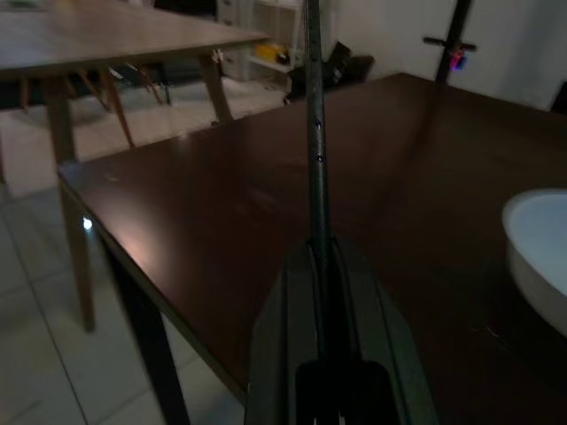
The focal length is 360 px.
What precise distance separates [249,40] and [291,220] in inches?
29.72

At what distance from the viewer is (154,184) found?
1.123ft

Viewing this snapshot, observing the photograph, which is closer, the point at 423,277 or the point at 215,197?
the point at 423,277

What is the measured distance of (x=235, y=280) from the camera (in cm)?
24.9

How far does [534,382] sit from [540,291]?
5.3 centimetres

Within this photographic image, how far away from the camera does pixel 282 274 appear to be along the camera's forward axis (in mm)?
86

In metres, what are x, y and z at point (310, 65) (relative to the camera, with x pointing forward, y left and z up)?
(0.116, -0.009, 0.046)

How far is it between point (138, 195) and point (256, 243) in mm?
128

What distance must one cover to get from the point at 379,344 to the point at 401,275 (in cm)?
20.1

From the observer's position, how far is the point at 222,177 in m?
0.358

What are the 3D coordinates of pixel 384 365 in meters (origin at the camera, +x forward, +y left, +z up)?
(0.065, -0.019, -0.029)

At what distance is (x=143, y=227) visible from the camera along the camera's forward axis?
0.292 metres

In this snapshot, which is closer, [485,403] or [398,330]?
[398,330]

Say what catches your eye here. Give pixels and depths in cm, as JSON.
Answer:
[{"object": "stick", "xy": [314, 133], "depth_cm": 11.0}]

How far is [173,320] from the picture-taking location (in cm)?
23.9

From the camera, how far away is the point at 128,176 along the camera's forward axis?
353 millimetres

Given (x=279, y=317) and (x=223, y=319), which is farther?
(x=223, y=319)

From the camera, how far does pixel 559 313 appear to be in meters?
0.210
